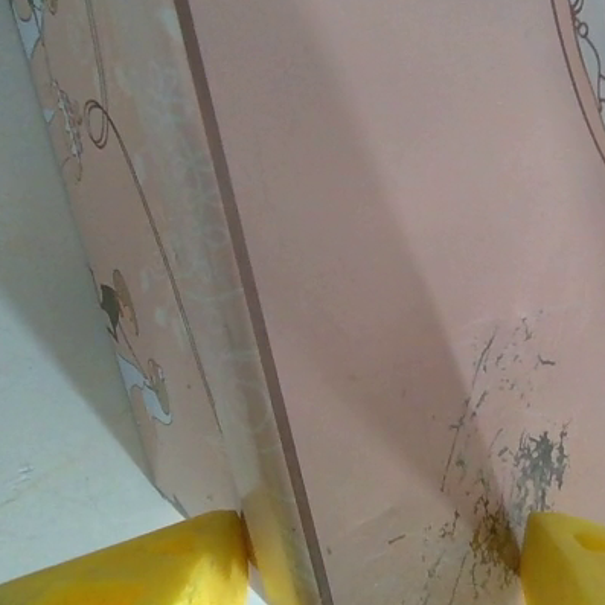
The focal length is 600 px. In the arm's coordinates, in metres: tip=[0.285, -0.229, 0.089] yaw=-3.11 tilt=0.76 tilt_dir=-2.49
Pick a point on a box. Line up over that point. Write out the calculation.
Box: at (421, 172)
Spot straight below the gripper: (385, 543)
Gap right in the image: about -0.005 m (measured in the arm's xy plane; from this camera angle, the point appears right of the landing spot)
Gap up in the image: about 0.054 m
Image right, in the arm's axes = (cos(yaw), sin(yaw)) = (cos(-3.11), sin(-3.11)) = (-1.000, -0.032)
Image up, in the arm's axes = (-sin(yaw), cos(yaw)) = (0.032, -1.000)
Move = gap right * image right + gap up * image up = -0.005 * (-1.000, -0.032) + 0.054 * (0.032, -1.000) = (0.007, -0.054) m
New position = tip + move = (0.285, -0.229) + (0.007, -0.054) = (0.292, -0.283) m
Distance to move = sqrt(0.007^2 + (-0.054)^2) = 0.054 m
Lined up to begin with (within 0.02 m)? 0.054 >= 0.02, so no
